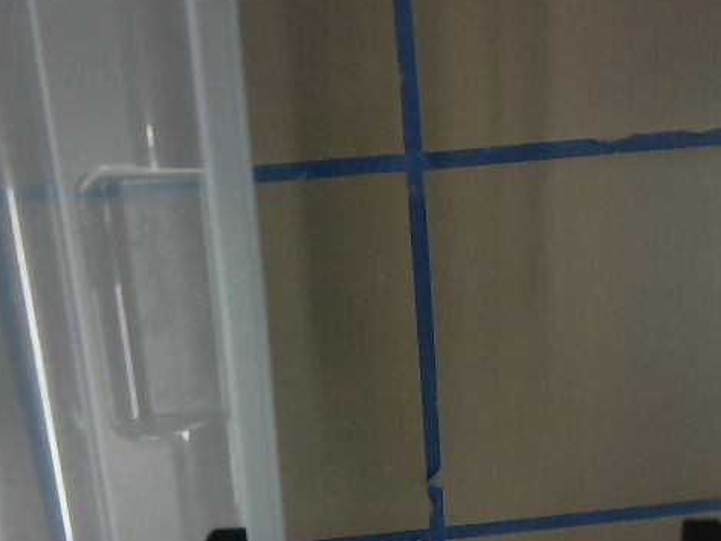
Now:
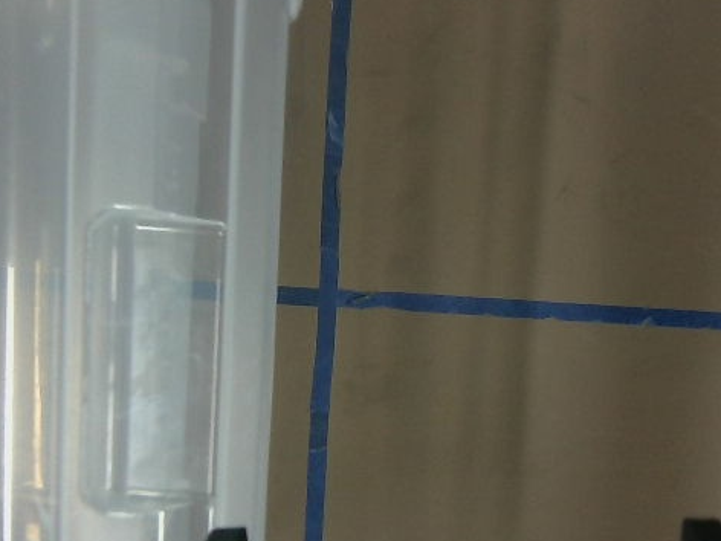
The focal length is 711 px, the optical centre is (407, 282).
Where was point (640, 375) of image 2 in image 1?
[308, 228]
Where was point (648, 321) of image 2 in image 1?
[305, 175]
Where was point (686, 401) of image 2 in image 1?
[358, 246]
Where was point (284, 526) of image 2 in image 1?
[6, 413]
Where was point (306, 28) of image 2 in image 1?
out of view
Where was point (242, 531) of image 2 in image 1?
on the gripper
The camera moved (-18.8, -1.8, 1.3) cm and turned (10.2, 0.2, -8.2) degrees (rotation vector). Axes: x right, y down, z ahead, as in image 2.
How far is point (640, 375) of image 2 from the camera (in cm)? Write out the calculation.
In image 1: (308, 228)
Lens distortion: small
Corrected for the turn = (308, 228) rotated by (-10.2, -0.2, 8.2) degrees = (305, 341)
Parallax in x = 305 - 640 = -335 px
Pixels from centre = 305 - 407 = -102 px
Depth = (focal length · move right - pixels from centre · move ahead) / parallax = (711 · (-18.8) - (-102) · 1.3) / (-335) = (-13366.8 - (-132.6)) / (-335) = -13234.2 / (-335) = 39.5 cm
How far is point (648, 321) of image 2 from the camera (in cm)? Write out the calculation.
In image 1: (305, 175)
Lens distortion: small
Corrected for the turn = (305, 175) rotated by (-10.2, -0.2, 8.2) degrees = (311, 288)
Parallax in x = 311 - 648 = -337 px
Pixels from centre = 311 - 407 = -96 px
Depth = (focal length · move right - pixels from centre · move ahead) / parallax = (711 · (-18.8) - (-96) · 1.3) / (-337) = (-13366.8 - (-124.8)) / (-337) = -13242 / (-337) = 39.3 cm
